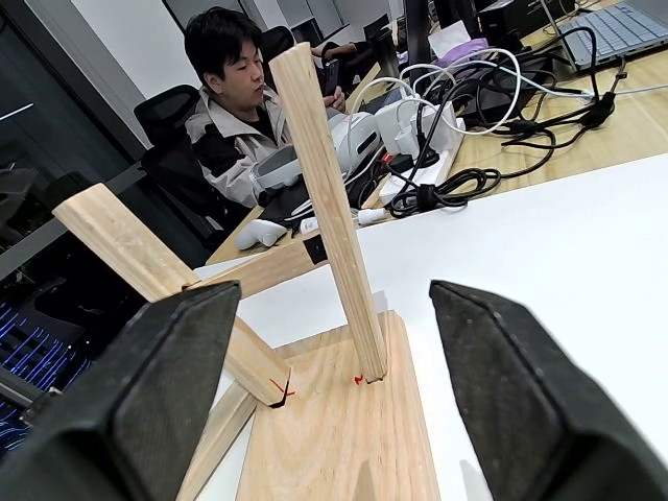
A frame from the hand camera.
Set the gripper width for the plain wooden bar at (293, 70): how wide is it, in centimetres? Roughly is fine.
2
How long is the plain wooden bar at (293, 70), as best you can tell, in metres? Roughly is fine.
0.21
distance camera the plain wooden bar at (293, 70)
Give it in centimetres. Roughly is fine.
15
